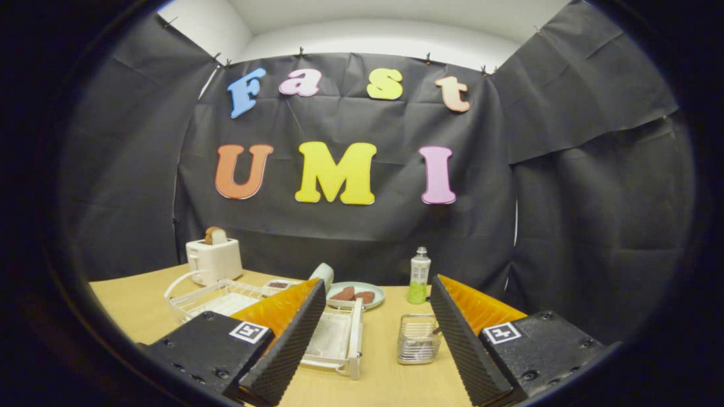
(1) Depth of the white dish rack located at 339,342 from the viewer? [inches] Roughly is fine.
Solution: Approximately 14 inches.
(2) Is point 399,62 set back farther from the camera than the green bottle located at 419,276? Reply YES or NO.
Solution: YES.
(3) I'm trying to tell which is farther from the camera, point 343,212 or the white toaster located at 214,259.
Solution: Point 343,212.
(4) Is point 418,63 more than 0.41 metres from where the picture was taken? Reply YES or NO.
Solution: YES.
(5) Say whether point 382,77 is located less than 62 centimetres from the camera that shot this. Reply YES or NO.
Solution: NO.
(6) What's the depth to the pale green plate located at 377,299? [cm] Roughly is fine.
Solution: Approximately 62 centimetres.
